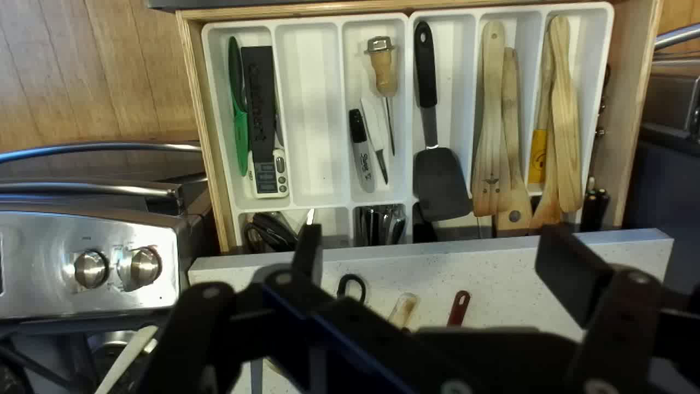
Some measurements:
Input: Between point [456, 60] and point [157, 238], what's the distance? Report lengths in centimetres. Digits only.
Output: 49.7
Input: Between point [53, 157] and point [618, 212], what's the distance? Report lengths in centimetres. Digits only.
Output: 123.3
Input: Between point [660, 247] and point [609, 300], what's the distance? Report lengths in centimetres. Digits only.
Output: 58.8
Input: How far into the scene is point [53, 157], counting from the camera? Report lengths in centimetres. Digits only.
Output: 101.3
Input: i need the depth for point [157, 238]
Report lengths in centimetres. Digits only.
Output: 53.1
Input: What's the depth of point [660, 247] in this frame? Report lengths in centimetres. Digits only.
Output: 55.8
